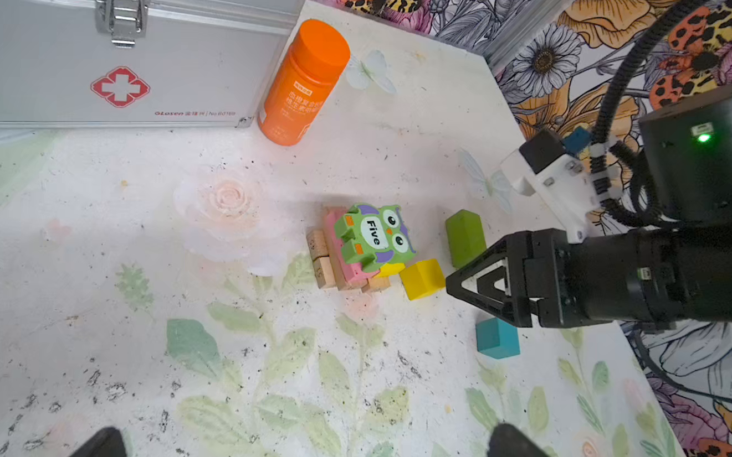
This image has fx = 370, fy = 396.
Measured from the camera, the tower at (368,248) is 12 inches away.
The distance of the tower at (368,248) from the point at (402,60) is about 16 inches.
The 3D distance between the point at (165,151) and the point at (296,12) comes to 6 inches.
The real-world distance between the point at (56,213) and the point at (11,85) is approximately 3 inches.
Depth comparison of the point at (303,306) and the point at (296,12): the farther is the point at (303,306).
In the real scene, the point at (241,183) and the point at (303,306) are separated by 5 inches, point to point.
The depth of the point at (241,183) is 14 inches.
